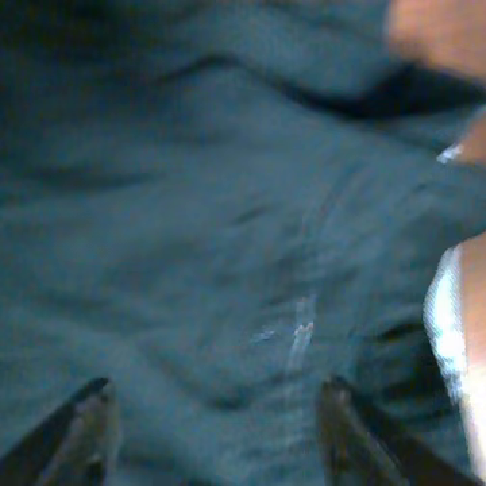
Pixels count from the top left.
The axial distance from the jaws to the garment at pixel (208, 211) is 0.142 m.
